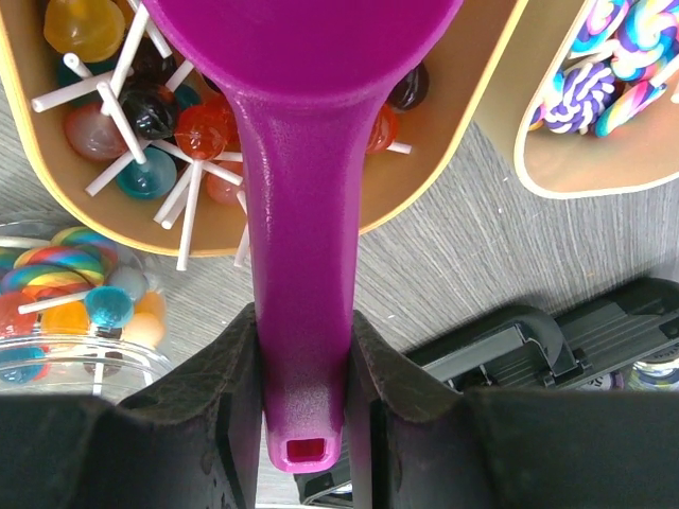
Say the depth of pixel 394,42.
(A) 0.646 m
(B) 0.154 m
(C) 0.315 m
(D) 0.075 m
D
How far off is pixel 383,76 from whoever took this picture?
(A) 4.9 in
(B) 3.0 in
B
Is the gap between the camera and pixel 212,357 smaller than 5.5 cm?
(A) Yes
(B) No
B
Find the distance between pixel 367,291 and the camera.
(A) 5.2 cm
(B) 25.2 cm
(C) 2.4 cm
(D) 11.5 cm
B
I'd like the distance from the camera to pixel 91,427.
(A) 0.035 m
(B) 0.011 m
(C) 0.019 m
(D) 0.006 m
A
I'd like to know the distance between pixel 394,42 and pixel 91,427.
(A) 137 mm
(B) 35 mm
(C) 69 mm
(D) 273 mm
C
